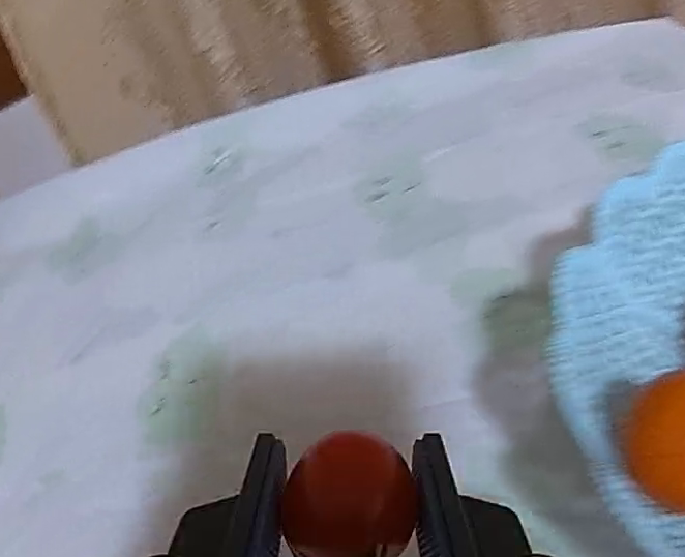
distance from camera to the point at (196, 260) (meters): 0.362
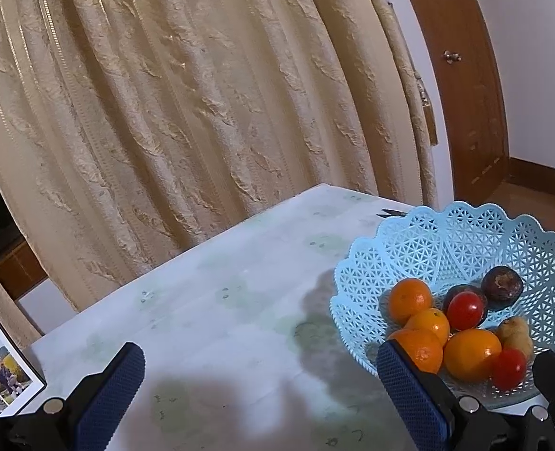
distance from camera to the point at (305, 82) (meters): 0.712
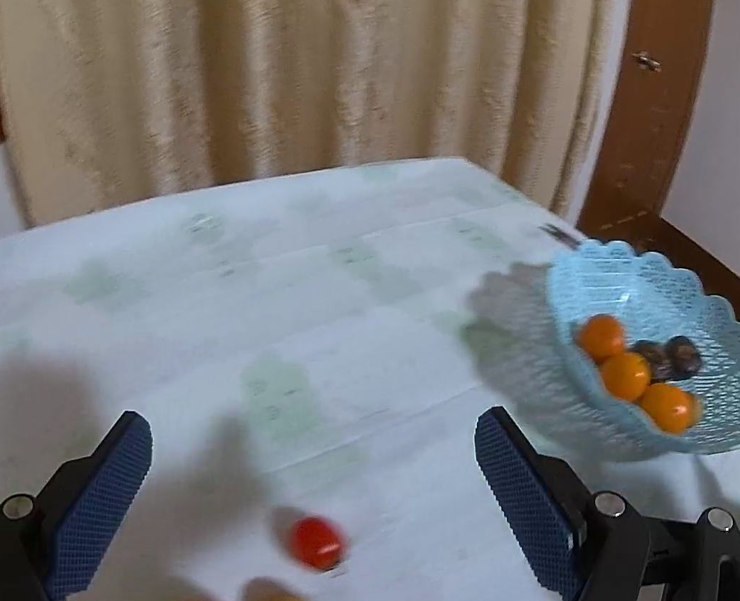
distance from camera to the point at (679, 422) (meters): 0.238
